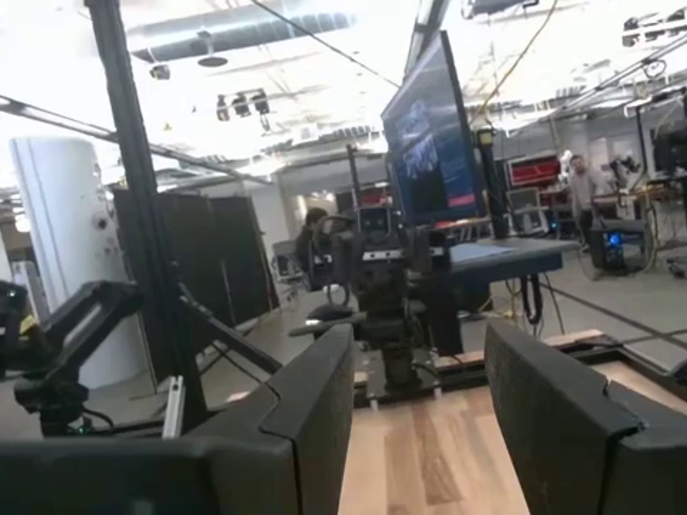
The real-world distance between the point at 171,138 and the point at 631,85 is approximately 4.95 m.
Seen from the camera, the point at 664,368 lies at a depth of 0.65 m.
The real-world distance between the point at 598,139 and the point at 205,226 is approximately 4.35 m.
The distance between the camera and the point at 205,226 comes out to 4.71 m.
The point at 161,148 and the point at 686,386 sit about 4.92 m from each other.
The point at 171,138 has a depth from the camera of 4.77 m.
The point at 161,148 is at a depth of 4.76 m.
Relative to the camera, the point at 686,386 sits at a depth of 0.59 m.
